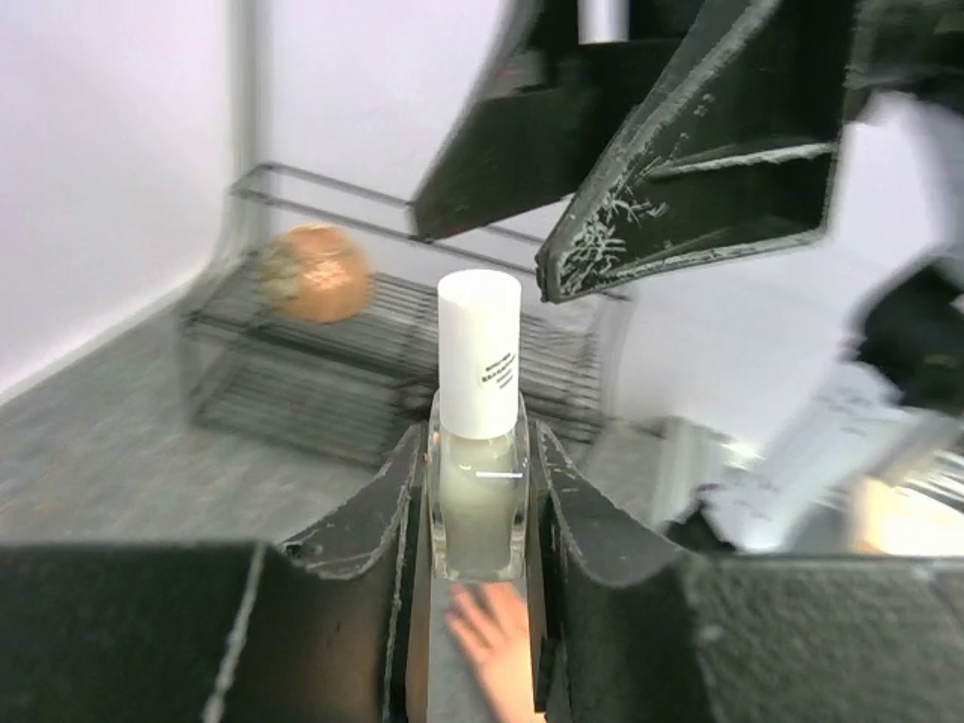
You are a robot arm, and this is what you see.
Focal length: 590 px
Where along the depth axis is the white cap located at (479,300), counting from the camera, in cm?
Around 10.5 centimetres.

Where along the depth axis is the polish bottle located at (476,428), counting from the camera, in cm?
Around 11.6 centimetres.

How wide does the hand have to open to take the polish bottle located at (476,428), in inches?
Somewhere near 0.8 inches.

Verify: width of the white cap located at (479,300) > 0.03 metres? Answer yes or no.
No.

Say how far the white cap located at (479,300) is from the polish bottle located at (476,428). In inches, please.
My estimate is 1.0 inches.

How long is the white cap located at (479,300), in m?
It measures roughly 0.033 metres.

